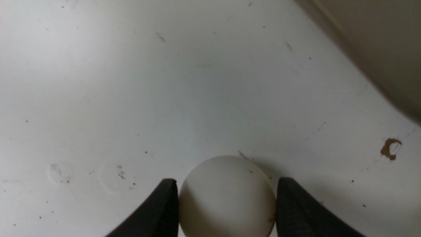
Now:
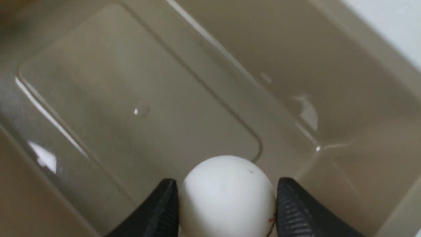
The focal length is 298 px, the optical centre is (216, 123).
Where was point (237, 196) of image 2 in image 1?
moved
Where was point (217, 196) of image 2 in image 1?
moved
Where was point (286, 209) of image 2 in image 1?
on the gripper
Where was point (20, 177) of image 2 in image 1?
out of view
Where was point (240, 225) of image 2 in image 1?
moved
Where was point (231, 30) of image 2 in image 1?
out of view
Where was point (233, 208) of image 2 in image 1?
moved
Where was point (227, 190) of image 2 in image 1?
moved
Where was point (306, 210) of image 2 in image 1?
on the gripper
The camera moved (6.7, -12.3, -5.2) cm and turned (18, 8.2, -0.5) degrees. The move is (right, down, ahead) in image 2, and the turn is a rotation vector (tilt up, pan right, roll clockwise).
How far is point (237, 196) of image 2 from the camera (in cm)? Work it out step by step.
Same point in image 1: it moved, so can't triangulate
Estimated depth ~ 10.6 cm
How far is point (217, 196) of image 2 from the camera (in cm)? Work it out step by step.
Same point in image 1: it moved, so can't triangulate
Estimated depth ~ 10.6 cm
